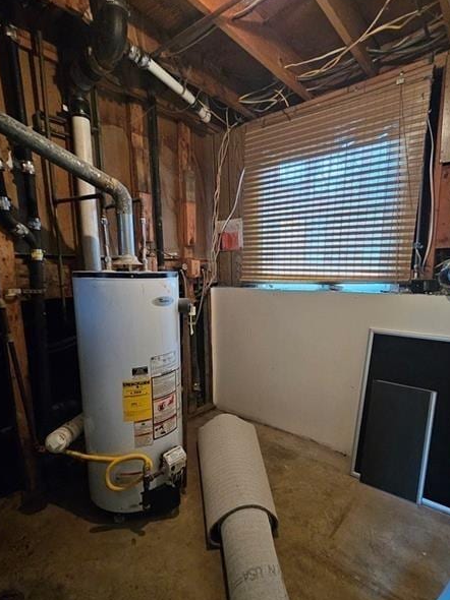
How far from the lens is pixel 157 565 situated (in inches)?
48.0

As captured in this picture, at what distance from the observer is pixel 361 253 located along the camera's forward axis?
6.56 feet

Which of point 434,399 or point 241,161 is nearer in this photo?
point 434,399

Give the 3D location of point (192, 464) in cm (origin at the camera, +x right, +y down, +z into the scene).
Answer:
(-20, 107, 193)

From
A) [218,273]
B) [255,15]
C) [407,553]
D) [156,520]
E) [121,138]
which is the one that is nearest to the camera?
[407,553]

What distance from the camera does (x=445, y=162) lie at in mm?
1745

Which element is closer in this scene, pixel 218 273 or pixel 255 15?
pixel 255 15

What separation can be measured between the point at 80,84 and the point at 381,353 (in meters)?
2.28

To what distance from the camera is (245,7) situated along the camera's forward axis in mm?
1610

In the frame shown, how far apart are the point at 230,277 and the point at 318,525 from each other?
74.7 inches

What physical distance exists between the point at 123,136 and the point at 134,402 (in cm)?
183

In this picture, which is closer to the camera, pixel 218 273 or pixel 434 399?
pixel 434 399

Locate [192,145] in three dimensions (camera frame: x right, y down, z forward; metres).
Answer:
(-0.26, -1.26, 2.73)

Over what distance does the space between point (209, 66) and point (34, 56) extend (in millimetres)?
1039

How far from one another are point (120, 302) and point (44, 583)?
1157 mm

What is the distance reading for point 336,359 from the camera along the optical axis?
203 cm

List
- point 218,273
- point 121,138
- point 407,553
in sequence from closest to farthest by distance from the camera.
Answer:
point 407,553 → point 121,138 → point 218,273

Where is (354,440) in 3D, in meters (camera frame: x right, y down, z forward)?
(0.79, 0.86, 1.80)

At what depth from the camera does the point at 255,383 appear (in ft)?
8.14

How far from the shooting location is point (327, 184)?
2.15 m

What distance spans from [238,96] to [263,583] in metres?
2.85

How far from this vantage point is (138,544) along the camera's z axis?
4.36 feet

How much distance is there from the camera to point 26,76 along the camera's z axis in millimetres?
1823
